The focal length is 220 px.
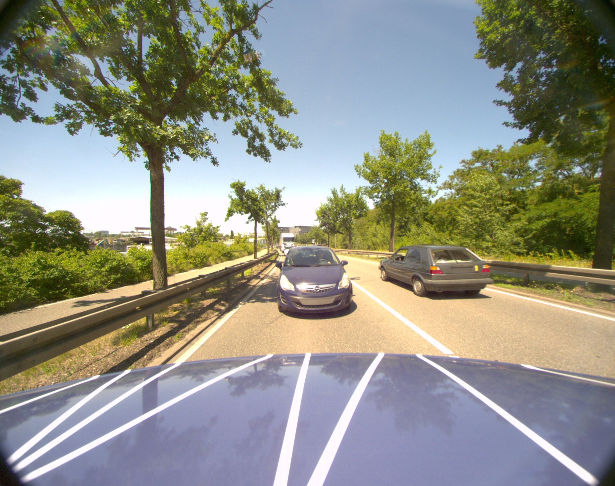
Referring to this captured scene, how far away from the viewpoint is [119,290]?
7334 millimetres

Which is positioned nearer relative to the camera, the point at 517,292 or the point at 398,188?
the point at 517,292

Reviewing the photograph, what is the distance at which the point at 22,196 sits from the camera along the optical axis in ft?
34.8

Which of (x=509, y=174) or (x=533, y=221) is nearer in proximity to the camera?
(x=533, y=221)

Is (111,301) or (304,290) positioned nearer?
(304,290)

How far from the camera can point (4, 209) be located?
8.37 m

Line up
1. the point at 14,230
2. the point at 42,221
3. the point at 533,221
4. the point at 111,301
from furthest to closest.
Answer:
the point at 533,221 > the point at 42,221 > the point at 14,230 > the point at 111,301

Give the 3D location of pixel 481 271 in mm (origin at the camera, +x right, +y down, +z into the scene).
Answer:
(3943, 589, 4944)

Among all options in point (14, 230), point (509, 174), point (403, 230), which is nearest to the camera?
point (14, 230)

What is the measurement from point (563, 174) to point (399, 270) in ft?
77.6

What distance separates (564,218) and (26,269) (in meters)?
26.0

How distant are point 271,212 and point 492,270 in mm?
25339

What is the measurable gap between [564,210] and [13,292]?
26.0 m

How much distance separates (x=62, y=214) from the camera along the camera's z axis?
35.9ft

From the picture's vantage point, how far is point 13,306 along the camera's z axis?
467 centimetres

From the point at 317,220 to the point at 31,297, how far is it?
3766 cm

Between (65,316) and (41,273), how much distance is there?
1.78m

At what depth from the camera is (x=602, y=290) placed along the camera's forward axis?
14.7 ft

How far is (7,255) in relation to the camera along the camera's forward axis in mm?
8671

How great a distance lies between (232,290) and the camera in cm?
731

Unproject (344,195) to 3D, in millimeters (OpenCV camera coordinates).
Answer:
(4661, -6555, 28448)

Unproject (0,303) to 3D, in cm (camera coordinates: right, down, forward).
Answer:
(-636, 120, 446)

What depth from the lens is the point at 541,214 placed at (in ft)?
55.6
